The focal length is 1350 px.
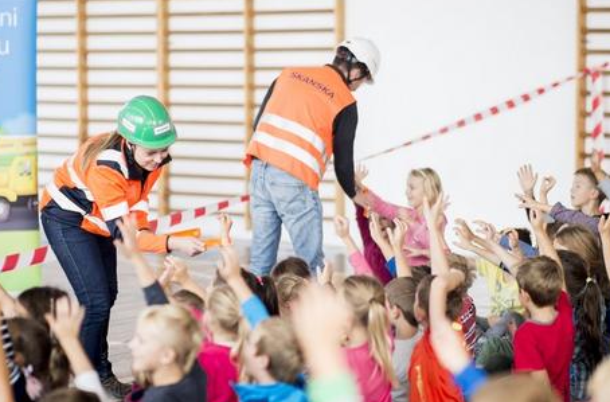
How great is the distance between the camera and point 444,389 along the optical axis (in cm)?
490

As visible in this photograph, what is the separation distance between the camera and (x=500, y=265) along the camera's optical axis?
258 inches

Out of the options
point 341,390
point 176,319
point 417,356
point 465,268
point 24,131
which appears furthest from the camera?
point 24,131

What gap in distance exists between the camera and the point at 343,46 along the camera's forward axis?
718 centimetres

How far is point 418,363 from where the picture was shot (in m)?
4.99

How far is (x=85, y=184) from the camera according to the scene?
20.4ft

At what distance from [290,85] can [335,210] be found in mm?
5270

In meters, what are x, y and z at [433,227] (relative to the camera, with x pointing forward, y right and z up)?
(5.22, 0.49, -0.10)

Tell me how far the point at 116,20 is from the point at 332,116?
6.92m

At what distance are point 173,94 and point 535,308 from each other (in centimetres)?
859

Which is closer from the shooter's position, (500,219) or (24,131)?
(24,131)

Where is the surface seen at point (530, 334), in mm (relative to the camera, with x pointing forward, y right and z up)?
(5278, 877, -518)

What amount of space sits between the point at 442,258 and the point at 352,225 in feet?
25.2

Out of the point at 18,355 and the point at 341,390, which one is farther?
the point at 18,355

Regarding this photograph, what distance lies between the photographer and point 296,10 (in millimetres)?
12656

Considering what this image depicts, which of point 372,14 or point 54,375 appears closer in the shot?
point 54,375

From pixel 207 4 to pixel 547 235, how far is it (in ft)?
24.3

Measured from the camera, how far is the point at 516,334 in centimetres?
534

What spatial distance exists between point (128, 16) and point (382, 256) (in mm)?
7148

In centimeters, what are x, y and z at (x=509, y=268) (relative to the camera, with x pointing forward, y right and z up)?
(611, 92, -30)

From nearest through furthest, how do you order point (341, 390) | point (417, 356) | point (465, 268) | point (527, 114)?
point (341, 390) → point (417, 356) → point (465, 268) → point (527, 114)

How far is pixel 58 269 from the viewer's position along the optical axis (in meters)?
10.9

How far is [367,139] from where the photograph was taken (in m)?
12.3
